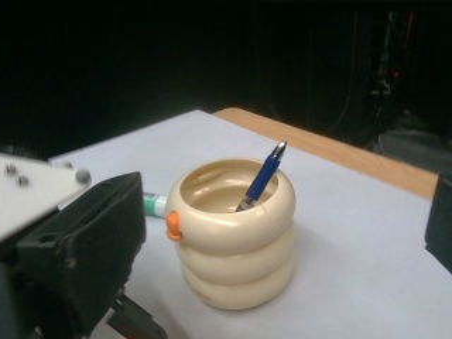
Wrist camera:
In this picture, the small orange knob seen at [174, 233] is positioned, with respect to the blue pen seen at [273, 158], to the left.
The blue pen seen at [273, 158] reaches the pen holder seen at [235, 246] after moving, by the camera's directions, 0.03 metres to the left, 0.06 metres down and 0.03 metres back.
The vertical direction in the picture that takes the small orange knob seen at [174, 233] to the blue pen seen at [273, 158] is up.
